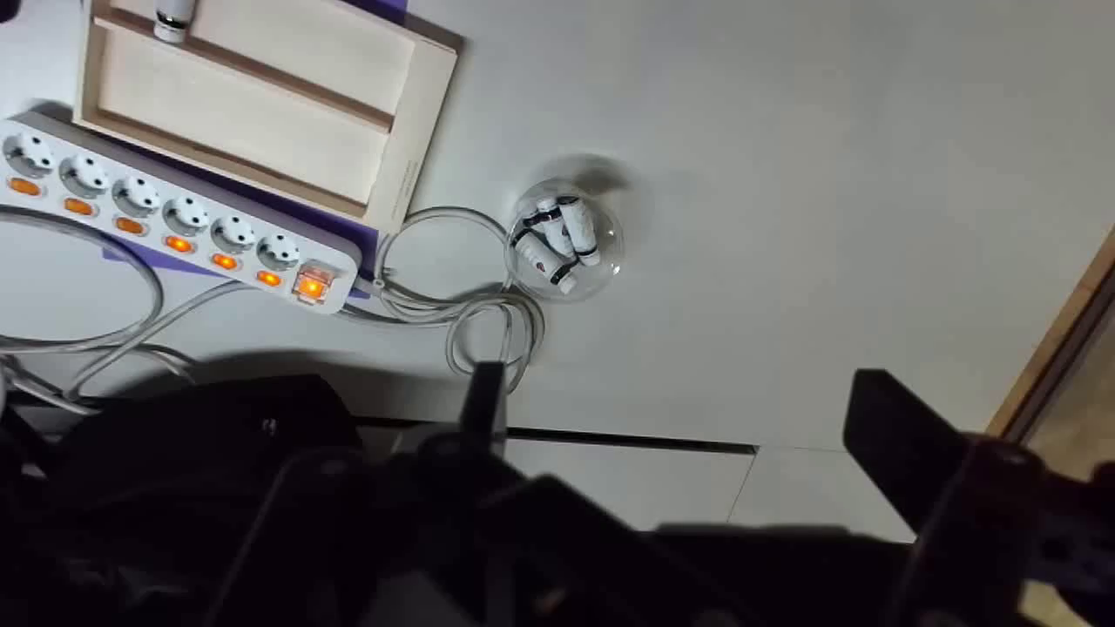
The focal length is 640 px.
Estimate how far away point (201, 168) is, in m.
0.596
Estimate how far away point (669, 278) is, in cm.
73.5
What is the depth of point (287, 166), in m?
0.607
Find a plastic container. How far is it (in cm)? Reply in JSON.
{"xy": [536, 279], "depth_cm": 70.6}
